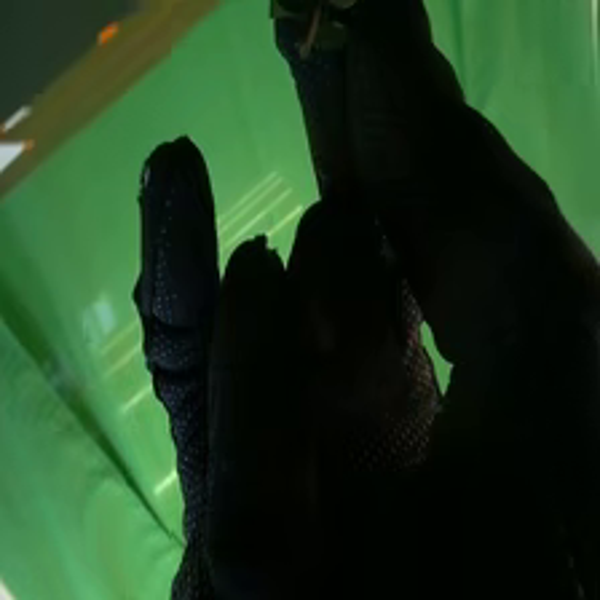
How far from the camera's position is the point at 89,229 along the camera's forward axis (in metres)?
0.754

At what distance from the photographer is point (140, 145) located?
0.736 metres

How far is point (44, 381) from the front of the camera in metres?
0.792

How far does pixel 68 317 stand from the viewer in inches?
30.89

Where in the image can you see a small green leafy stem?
(317, 20)

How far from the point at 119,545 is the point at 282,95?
88.4 cm

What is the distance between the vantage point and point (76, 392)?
818 mm

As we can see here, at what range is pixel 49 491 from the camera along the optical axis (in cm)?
83.6

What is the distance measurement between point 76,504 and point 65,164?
1.768 feet

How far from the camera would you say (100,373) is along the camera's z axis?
0.825 meters

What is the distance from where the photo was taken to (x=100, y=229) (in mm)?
759

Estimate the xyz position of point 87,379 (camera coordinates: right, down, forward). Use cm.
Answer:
(-59.0, 12.6, 82.0)

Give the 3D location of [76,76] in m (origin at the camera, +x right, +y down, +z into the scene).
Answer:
(-0.217, -0.119, 0.287)

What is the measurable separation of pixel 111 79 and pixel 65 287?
0.598 metres

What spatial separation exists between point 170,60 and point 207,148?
0.452ft
